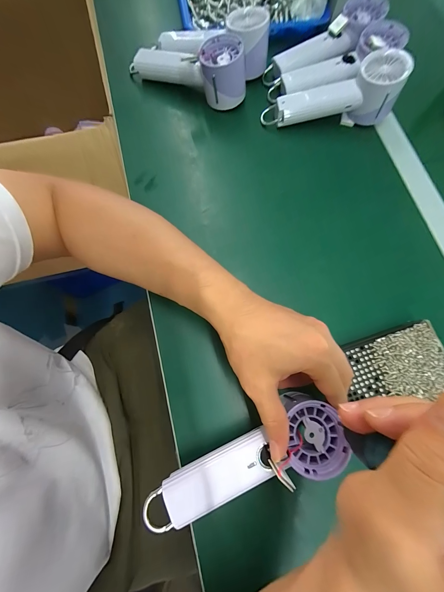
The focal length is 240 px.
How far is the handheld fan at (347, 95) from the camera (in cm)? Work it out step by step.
Edge pixels: (264, 126), (412, 56)
True size: about 24.1 cm
Size in the image = sqrt((412 - 264)^2 + (126 - 56)^2) = 164 px
Depth = focal length * true size / size in the image = 240 * 24.1 / 164 = 35.3 cm
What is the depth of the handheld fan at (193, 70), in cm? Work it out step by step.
Edge pixels: (130, 73), (245, 73)
True size: about 17.0 cm
Size in the image = 245 - 130 = 115 px
Depth = focal length * true size / size in the image = 240 * 17.0 / 115 = 35.5 cm
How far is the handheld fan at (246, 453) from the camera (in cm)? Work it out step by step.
Edge pixels: (142, 508), (346, 439)
True size: about 19.4 cm
Size in the image = sqrt((346 - 142)^2 + (508 - 439)^2) = 215 px
Depth = focal length * true size / size in the image = 240 * 19.4 / 215 = 21.7 cm
